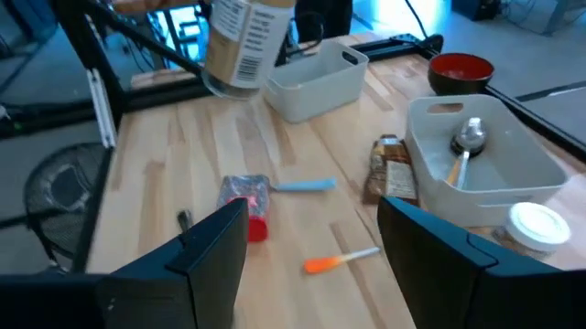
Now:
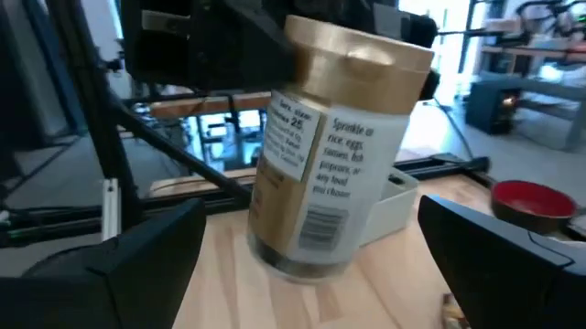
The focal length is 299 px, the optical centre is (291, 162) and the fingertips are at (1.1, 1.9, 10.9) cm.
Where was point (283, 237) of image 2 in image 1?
[227, 73]
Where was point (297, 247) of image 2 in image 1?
[235, 78]
